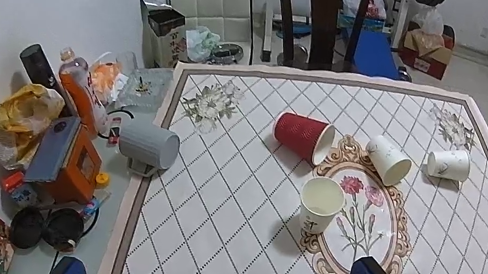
- If the white paper cup at (x=392, y=163)'s image x-coordinate (increasing rightward) were mistakenly reported using the red ribbed cup at (x=311, y=137)'s, would the value be too small or too large?
= too small
- Is it accurate to tell a viewer of this photo that the grey ribbed mug at (x=151, y=146) sits on the right side of the red ribbed cup at (x=311, y=137)?
= no
- From the camera's view, a person staring at the grey ribbed mug at (x=151, y=146) hears 'look at the white paper cup at (x=392, y=163)'. Which way do they turn, right or left?
= right
